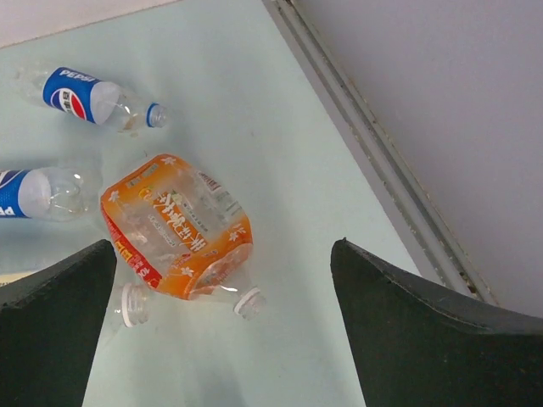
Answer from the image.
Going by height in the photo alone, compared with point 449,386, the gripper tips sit higher.
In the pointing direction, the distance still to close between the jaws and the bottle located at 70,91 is 12.8 in.
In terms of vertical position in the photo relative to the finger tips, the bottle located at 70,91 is further up.
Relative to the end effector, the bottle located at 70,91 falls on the left.
